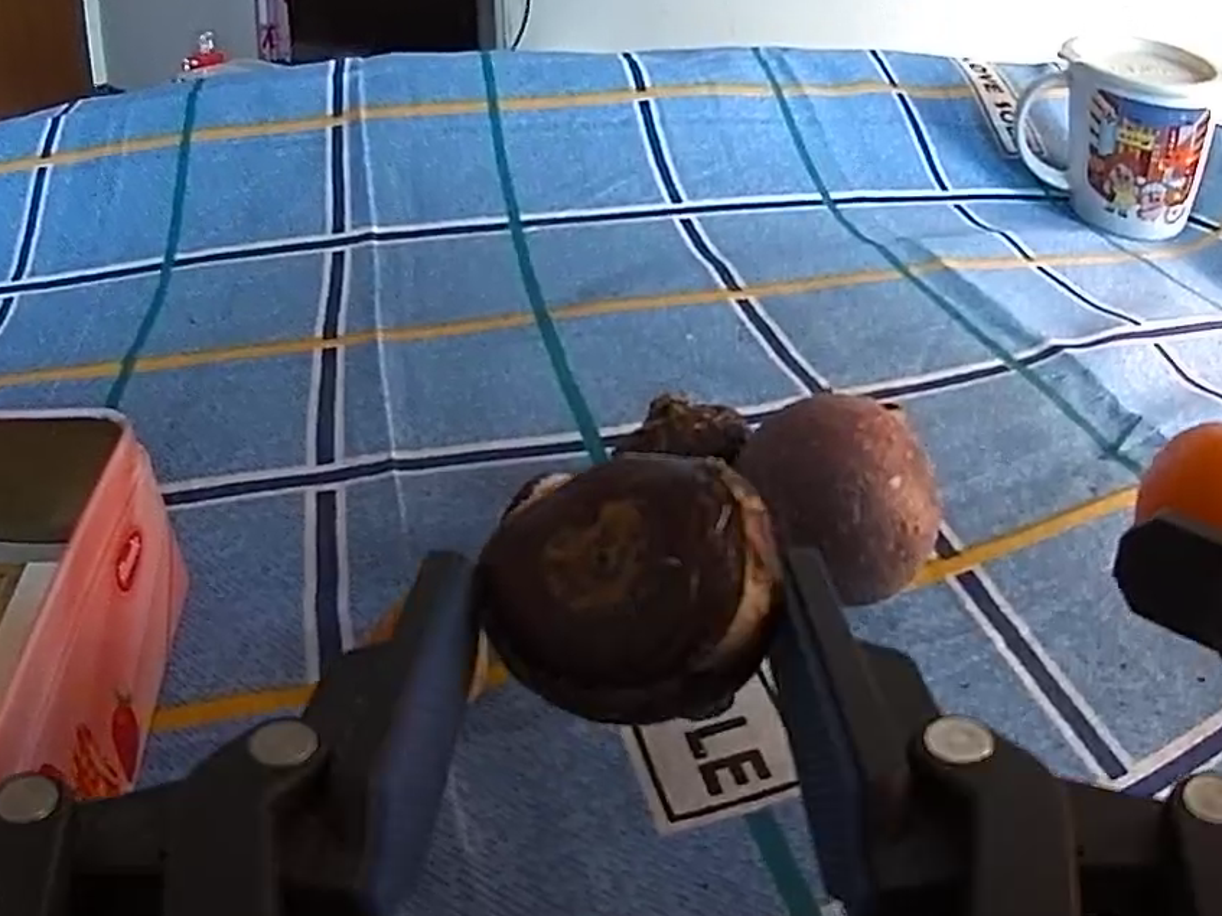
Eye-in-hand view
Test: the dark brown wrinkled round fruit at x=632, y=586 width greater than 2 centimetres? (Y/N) Y
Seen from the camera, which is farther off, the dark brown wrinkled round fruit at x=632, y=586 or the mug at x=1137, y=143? mug
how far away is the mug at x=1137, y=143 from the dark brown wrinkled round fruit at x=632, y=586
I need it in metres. 0.418
